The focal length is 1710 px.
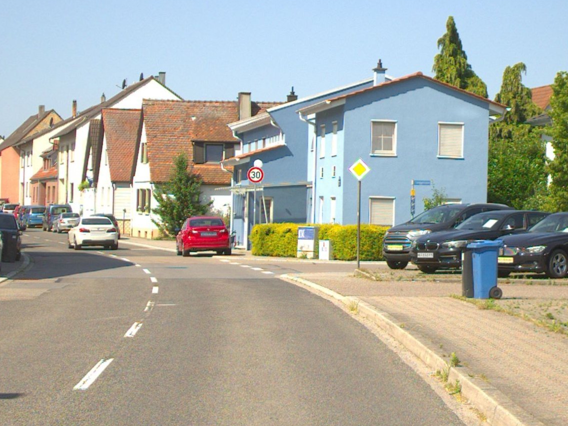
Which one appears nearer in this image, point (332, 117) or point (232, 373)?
point (232, 373)

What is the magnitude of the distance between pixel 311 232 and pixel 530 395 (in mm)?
46613

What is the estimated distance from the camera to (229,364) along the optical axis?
16.7m

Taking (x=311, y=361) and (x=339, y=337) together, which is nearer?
(x=311, y=361)

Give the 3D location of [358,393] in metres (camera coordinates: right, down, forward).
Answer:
(0.62, 1.49, 14.23)

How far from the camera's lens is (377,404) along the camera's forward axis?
1340cm

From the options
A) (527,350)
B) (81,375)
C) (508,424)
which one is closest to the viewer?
(508,424)

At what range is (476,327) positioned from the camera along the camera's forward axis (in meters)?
20.1

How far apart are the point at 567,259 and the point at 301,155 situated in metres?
37.2

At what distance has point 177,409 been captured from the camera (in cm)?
1290

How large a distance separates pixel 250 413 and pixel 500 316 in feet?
31.5

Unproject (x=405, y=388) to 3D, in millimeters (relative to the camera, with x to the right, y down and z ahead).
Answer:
(1042, 1491, 14607)

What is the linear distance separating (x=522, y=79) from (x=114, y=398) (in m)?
65.6

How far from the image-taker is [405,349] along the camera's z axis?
1867 cm

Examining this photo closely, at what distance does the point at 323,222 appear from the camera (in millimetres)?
59209

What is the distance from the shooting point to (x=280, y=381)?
1524 cm

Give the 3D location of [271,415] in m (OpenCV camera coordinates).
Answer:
(-0.10, 1.49, 12.66)

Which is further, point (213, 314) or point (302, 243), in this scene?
point (302, 243)

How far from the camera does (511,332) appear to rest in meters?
19.0

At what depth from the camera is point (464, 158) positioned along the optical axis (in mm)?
62714

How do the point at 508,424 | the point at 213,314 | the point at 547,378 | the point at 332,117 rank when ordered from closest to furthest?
the point at 508,424 → the point at 547,378 → the point at 213,314 → the point at 332,117

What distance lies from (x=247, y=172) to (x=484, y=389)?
2483 inches

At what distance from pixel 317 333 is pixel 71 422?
8.68m
